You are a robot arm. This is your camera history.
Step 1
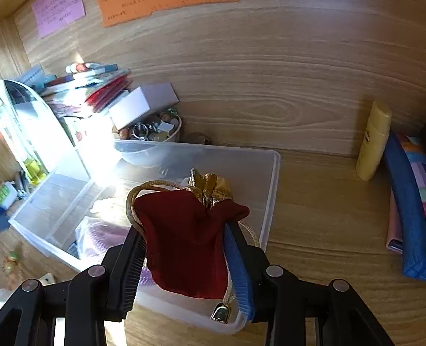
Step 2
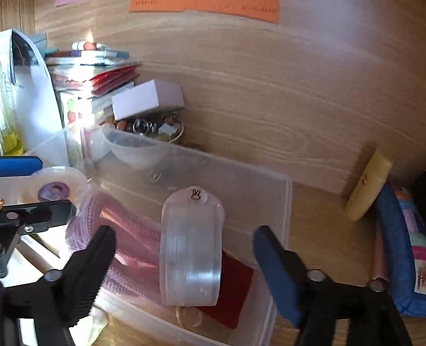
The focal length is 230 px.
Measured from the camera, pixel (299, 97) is 26.5 cm away.
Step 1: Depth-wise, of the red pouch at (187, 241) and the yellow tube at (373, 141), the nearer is the red pouch.
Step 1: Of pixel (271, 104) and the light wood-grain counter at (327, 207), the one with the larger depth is pixel (271, 104).
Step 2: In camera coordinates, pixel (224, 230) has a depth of 24.0 cm.
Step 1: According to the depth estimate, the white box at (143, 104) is 26.9 cm from the camera.
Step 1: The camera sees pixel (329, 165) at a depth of 29.2 cm.
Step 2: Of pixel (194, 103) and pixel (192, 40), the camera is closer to pixel (192, 40).
